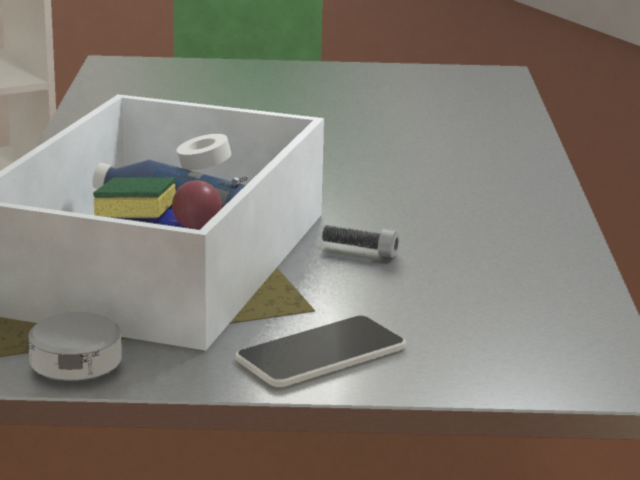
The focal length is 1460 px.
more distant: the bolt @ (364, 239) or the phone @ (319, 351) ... the bolt
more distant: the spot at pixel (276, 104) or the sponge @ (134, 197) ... the spot at pixel (276, 104)
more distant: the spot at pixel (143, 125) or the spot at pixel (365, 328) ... the spot at pixel (143, 125)
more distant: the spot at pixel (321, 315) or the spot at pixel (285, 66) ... the spot at pixel (285, 66)
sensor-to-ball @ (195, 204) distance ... 1.5 m
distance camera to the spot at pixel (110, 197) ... 1.5 m
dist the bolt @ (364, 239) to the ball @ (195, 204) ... 0.2 m
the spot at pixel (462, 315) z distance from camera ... 1.5 m
